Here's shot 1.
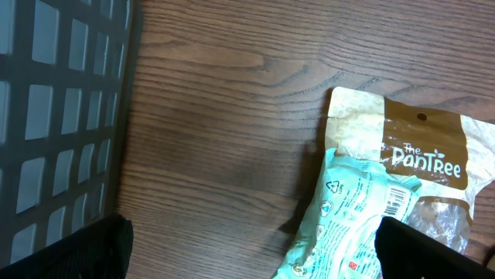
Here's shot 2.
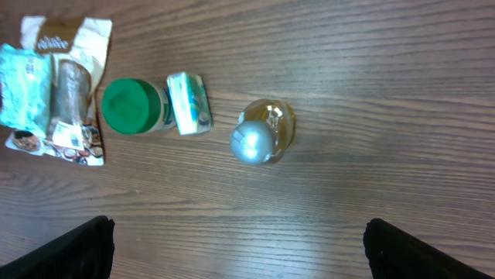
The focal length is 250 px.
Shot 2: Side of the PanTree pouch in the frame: left.
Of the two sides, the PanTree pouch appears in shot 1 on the right.
